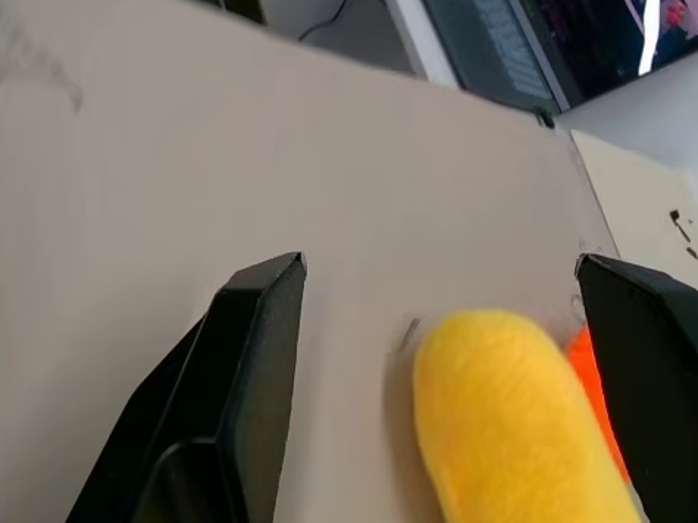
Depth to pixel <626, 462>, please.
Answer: 84 mm
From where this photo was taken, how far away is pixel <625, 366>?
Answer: 84 mm
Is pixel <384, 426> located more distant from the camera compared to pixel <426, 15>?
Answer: No
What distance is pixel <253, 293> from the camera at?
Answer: 79 mm
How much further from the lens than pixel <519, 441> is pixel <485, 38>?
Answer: 461 mm
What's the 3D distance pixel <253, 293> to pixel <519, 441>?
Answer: 122 mm
